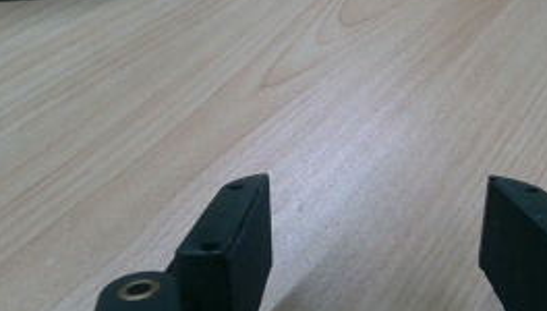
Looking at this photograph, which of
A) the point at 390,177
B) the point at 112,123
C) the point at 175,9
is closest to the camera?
the point at 390,177

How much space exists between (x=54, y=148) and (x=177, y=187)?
4.4 cm

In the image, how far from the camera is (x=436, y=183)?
5.13 inches

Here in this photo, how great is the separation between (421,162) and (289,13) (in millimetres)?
89

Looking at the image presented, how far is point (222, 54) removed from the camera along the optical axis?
0.175 metres

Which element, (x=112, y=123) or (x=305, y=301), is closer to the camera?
(x=305, y=301)

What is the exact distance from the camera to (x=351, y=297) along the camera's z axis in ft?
0.367

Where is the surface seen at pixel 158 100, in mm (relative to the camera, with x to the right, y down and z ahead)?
(-39, -19, 163)

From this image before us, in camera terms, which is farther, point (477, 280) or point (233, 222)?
point (477, 280)

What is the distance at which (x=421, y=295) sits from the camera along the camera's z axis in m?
0.110

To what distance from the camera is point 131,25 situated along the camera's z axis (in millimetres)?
191

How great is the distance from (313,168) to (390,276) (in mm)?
41

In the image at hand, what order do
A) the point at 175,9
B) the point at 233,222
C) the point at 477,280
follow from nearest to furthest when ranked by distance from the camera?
the point at 233,222 < the point at 477,280 < the point at 175,9

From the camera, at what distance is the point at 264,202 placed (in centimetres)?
9.3

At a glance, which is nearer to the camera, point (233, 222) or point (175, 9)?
point (233, 222)

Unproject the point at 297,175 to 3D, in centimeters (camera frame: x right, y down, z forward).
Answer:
(0.8, 0.6, 13.8)

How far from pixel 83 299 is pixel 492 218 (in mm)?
101

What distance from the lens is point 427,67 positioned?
0.162 m

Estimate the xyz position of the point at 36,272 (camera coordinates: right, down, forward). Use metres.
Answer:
(-0.062, 0.031, 0.126)

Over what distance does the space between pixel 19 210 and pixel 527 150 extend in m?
0.155

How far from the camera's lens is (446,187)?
129mm

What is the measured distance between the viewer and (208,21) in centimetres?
18.9
